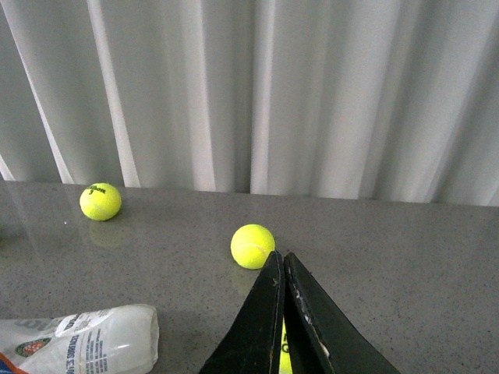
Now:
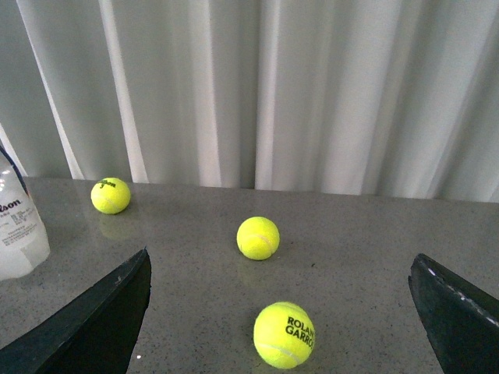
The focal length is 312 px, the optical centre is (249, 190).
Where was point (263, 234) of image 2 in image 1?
[257, 242]
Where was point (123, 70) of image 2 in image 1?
[112, 71]
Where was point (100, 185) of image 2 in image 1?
[89, 191]
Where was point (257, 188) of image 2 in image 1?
[253, 192]
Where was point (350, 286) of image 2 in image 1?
[348, 296]
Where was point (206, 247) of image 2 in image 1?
[199, 255]
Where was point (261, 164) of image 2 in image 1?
[256, 167]
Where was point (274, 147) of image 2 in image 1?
[269, 150]
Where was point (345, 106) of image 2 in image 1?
[342, 108]
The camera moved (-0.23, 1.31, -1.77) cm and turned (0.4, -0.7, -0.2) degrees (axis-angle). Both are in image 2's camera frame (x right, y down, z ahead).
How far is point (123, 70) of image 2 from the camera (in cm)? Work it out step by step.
Match in image 1: (112, 71)
Lens distortion: small
Without the rotation = (112, 71) rotated by (-0.4, 0.7, 0.2) degrees = (117, 74)
Disparity in x = 117 - 123 = -6 px, too small to triangulate
Depth ≈ 57.1 cm
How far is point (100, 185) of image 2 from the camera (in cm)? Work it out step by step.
Match in image 1: (89, 191)
Lens distortion: small
Without the rotation = (89, 191) rotated by (-0.4, 0.7, 0.2) degrees = (94, 193)
Disparity in y = 193 - 185 = 8 px, too small to triangulate
Depth ≈ 58.0 cm
